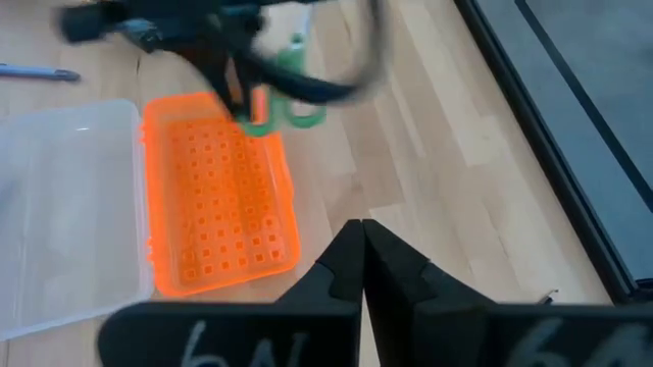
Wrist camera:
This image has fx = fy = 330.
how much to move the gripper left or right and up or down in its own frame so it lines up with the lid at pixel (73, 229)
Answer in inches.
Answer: Shift 10.4 inches left and 4.1 inches down.
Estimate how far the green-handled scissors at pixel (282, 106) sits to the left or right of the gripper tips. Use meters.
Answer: Best guess: 0.047 meters left.
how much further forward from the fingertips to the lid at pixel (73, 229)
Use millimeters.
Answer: That'd be 196 millimeters.
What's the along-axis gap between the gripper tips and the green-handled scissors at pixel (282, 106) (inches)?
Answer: About 7.1 inches along the axis.
